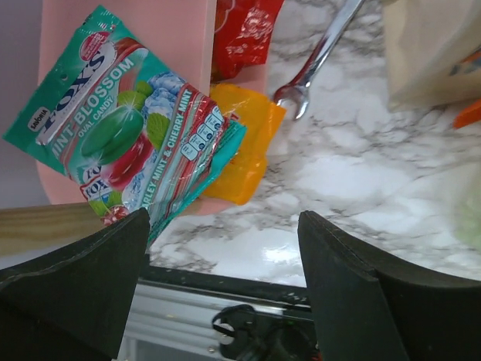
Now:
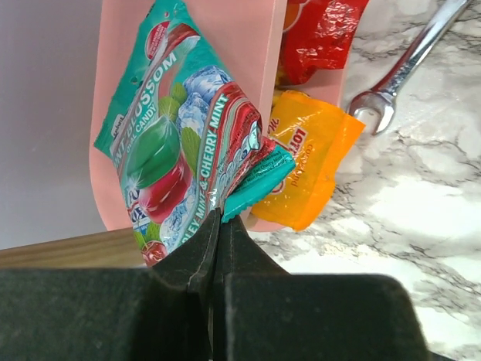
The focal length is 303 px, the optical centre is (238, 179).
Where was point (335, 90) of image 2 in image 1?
[260, 82]
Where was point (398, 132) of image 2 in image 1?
[312, 117]
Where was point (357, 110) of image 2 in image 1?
[279, 101]
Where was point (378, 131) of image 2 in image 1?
[297, 117]
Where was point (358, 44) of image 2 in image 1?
[276, 47]
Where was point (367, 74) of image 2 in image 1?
[285, 71]
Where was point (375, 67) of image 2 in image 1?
[290, 66]
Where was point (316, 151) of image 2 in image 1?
[248, 133]
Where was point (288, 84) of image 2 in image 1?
[220, 79]
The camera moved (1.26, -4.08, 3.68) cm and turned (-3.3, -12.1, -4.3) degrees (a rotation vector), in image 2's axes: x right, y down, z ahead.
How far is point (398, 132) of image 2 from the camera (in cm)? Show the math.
Match in image 1: (312, 117)
Lens distortion: small
With the camera's turn undone = (312, 117) rotated by (3.3, 12.1, 4.3) degrees = (392, 102)
Disparity in y = 102 - 132 = -30 px
Pixels from centre = 102 - 179 = -77 px
Depth = (focal length × move down - pixels from centre × move ahead) / disparity = (303 × (-4.08) - (-77) × 3.68) / (-30) = (-1236.24 - (-283.36)) / (-30) = -952.88 / (-30) = 31.8 cm
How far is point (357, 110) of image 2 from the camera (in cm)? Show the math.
Match in image 1: (279, 101)
Lens distortion: small
With the camera's turn undone = (279, 101) rotated by (3.3, 12.1, 4.3) degrees = (355, 83)
Disparity in y = 83 - 110 = -27 px
Pixels from centre = 83 - 179 = -96 px
Depth = (focal length × move down - pixels from centre × move ahead) / disparity = (303 × (-4.08) - (-96) × 3.68) / (-27) = (-1236.24 - (-353.28)) / (-27) = -882.96 / (-27) = 32.7 cm
